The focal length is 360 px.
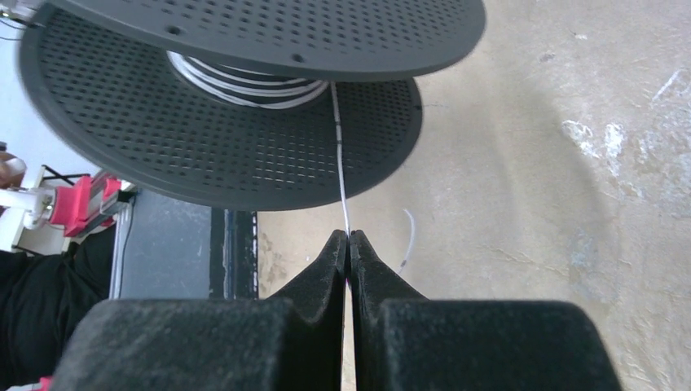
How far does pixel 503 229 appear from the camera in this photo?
25.8cm

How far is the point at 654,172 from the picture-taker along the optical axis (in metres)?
0.205

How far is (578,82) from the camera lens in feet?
0.788

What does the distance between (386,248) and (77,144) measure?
0.244 meters

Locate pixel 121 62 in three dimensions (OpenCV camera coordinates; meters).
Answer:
(-0.103, -0.062, 0.157)

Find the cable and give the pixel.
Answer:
[341,184]

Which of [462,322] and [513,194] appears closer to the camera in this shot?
[462,322]

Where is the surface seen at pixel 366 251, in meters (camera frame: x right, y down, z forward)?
(0.005, 0.016, 0.115)

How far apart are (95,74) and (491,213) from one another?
25.3cm

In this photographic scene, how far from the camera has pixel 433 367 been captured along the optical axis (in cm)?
3.0

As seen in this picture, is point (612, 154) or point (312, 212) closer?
point (612, 154)

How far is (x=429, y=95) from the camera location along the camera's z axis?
0.320m

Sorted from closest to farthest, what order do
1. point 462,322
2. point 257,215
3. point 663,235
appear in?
point 462,322 < point 663,235 < point 257,215

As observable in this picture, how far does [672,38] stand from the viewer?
210 mm

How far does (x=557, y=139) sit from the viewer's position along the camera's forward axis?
243 mm

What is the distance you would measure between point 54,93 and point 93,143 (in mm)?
32

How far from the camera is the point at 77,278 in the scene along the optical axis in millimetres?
1018

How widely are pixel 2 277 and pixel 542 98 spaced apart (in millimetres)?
1378
